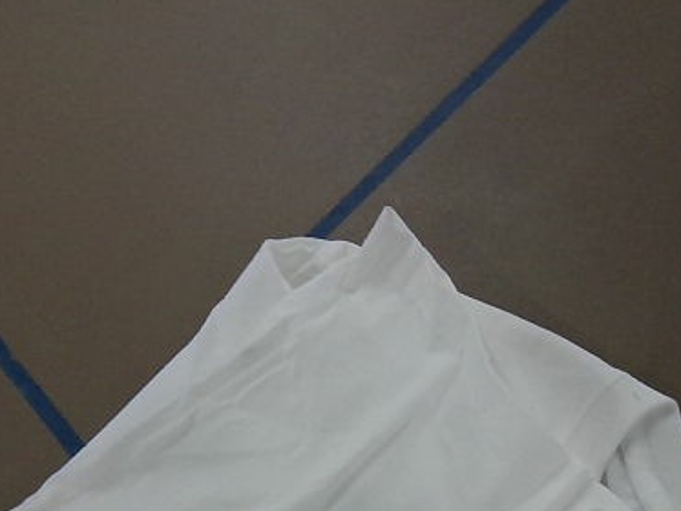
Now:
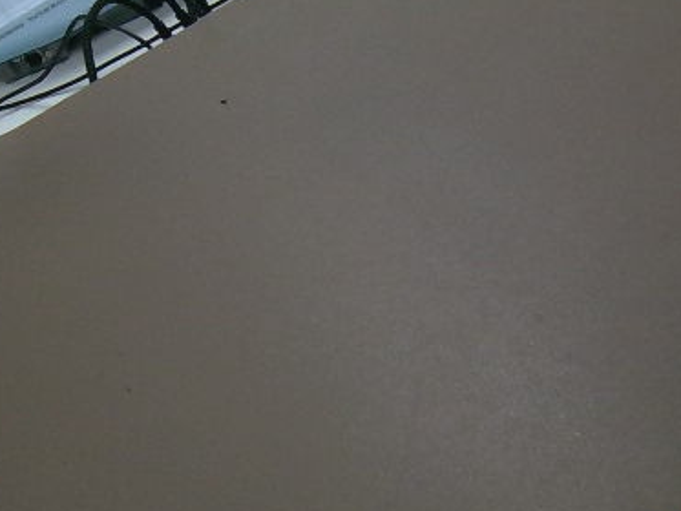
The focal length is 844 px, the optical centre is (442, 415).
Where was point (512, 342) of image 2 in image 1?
[260, 92]
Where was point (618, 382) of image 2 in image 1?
[325, 106]
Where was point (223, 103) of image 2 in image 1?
out of view
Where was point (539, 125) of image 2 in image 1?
out of view
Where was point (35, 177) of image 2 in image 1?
out of view
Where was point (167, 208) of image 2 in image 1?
[21, 41]
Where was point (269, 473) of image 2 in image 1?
[117, 204]
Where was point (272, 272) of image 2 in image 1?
[102, 74]
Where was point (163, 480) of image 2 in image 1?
[52, 222]
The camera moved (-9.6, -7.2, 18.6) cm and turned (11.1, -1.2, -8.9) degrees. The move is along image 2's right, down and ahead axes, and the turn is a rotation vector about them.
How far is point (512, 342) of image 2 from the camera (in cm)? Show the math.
Same point in image 1: (260, 92)
Lens distortion: small
With the camera's turn undone = (260, 92) rotated by (-11.1, 1.2, 8.9) degrees = (325, 248)
Parallax in x = 325 - 512 = -187 px
Pixels from centre = 325 - 442 = -117 px
Depth = (focal length · move right - pixels from centre · move ahead) / parallax = (844 · (-9.6) - (-117) · 18.6) / (-187) = (-8102.4 - (-2176.2)) / (-187) = -5926.2 / (-187) = 31.7 cm
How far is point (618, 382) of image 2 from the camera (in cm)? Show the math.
Same point in image 1: (325, 106)
Lens distortion: small
With the camera's turn undone = (325, 106) rotated by (-11.1, 1.2, 8.9) degrees = (383, 269)
Parallax in x = 383 - 618 = -235 px
Pixels from centre = 383 - 442 = -59 px
Depth = (focal length · move right - pixels from centre · move ahead) / parallax = (844 · (-9.6) - (-59) · 18.6) / (-235) = (-8102.4 - (-1097.4)) / (-235) = -7005 / (-235) = 29.8 cm
